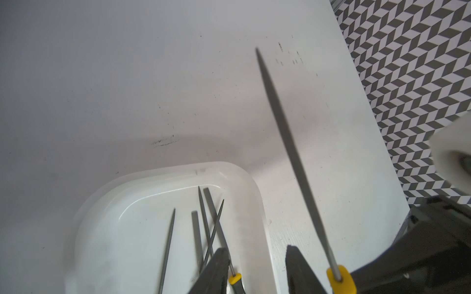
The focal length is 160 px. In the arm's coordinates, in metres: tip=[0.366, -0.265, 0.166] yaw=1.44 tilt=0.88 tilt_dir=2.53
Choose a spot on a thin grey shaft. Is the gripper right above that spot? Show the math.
Thin grey shaft: pixel (170, 229)
Going straight down, the gripper lands at: (189, 222)
Offset right in the image ≈ -0.022 m
Offset up in the image ≈ -0.006 m
Image right, in the arm's axes = (cos(yaw), sin(yaw)) = (cos(1.44), sin(1.44)) = (0.130, 0.991)
Image up, in the arm's axes = (-sin(yaw), cos(yaw)) = (-0.991, 0.130)
Move = offset right · image right + offset up · image up = -0.022 · (0.130, 0.991) + (-0.006) · (-0.991, 0.130) = (0.003, -0.023) m
Target = tip + move = (0.366, -0.265) + (0.003, -0.023) = (0.369, -0.288) m
Length of the move = √(0.003² + (-0.023)²) = 0.023 m
Lined up (within 0.02 m)? 0.023 ≥ 0.02, so no
